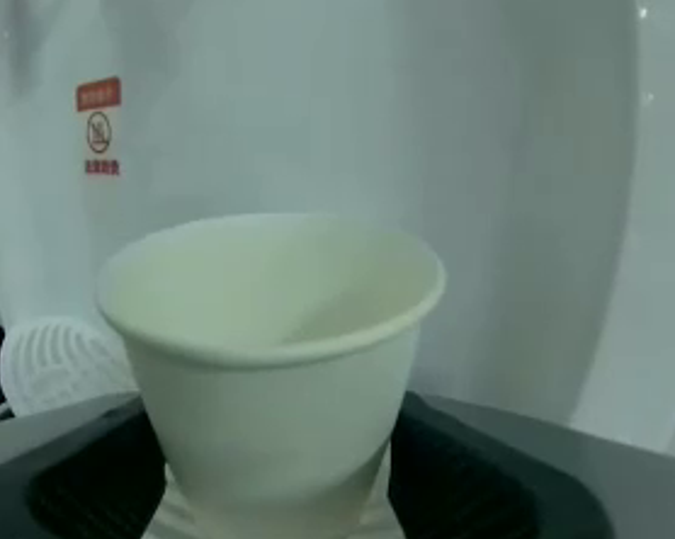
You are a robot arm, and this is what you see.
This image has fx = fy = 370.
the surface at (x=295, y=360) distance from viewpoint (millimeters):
55
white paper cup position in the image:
(x=275, y=372)
